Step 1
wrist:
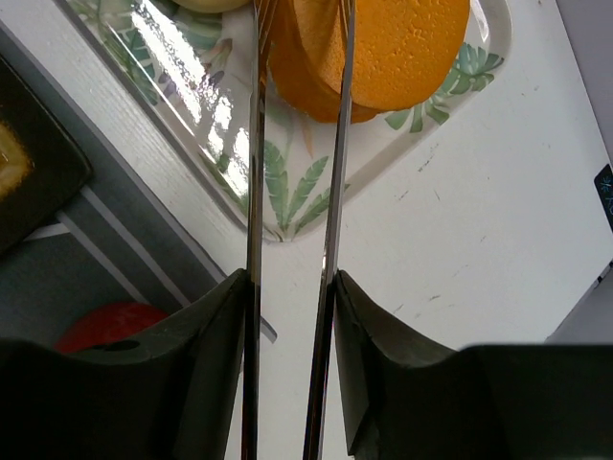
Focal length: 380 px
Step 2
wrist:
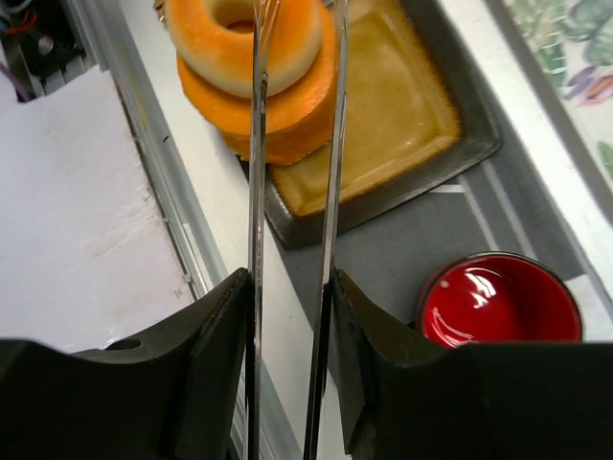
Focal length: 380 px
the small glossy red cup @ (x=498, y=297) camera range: 28.6 centimeters.
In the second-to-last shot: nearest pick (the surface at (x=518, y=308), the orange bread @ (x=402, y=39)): The orange bread @ (x=402, y=39).
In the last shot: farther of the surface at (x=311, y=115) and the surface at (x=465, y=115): The surface at (x=465, y=115).
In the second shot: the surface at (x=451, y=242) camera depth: 30.1 centimeters.
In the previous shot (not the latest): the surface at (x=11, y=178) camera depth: 20.7 centimeters.
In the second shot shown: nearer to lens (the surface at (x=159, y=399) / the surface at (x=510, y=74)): The surface at (x=159, y=399).
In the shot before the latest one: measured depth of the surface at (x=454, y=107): 32.4 centimeters.
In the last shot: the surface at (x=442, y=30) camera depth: 29.0 centimeters.
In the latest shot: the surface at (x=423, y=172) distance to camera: 29.1 centimeters.
